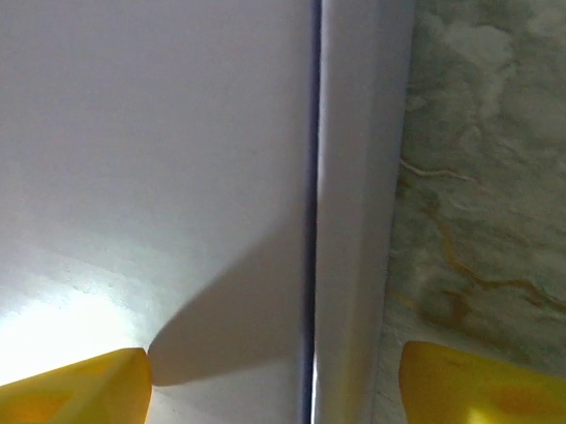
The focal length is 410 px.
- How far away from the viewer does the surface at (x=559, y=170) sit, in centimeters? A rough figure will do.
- approx. 8 centimeters
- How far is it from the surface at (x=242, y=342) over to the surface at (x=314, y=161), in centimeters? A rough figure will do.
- approx. 5 centimeters
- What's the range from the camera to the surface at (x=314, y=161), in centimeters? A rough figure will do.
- approx. 8 centimeters
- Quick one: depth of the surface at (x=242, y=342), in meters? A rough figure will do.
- approx. 0.10 meters
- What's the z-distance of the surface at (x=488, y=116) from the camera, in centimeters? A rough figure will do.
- approx. 8 centimeters
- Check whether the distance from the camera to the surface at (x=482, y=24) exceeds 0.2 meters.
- no
